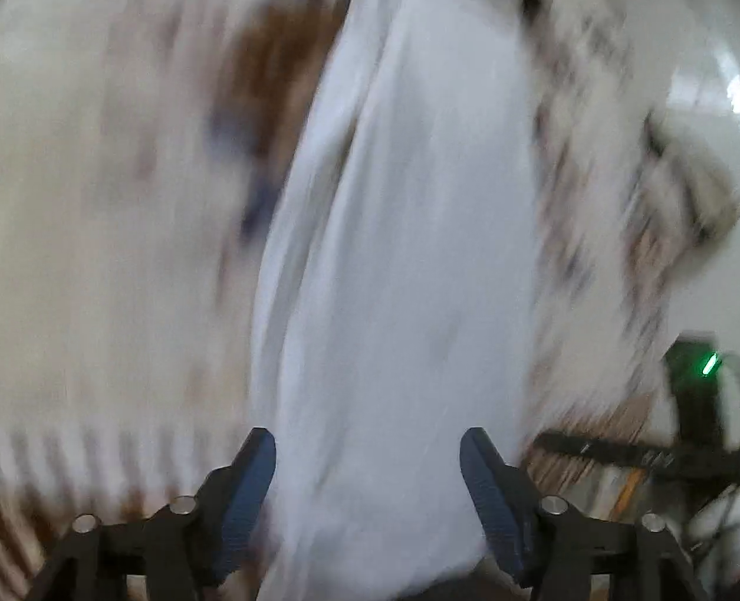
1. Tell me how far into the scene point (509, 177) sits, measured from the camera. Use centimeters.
~27.3 cm.
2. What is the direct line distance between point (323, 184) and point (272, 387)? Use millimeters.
~106 mm.
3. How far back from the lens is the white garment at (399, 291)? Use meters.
~0.210 m.
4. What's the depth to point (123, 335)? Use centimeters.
~13.0 cm.
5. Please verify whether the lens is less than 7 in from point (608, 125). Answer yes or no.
No.
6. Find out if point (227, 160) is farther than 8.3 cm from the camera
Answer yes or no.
Yes.
